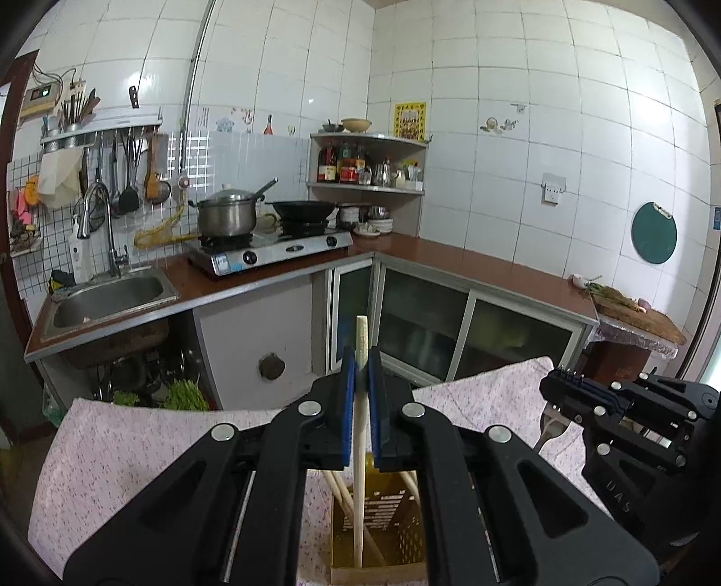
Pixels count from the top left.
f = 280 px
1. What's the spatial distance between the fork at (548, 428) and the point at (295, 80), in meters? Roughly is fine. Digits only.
1.8
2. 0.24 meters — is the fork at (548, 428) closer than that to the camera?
Yes
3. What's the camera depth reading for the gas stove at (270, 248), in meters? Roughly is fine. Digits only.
1.0
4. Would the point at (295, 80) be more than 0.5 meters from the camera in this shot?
Yes
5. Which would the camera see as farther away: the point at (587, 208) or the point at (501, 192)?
point at (501, 192)
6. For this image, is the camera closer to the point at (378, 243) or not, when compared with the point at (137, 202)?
No
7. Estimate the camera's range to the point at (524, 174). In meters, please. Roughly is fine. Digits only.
1.3
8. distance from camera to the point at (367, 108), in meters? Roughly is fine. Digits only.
1.8
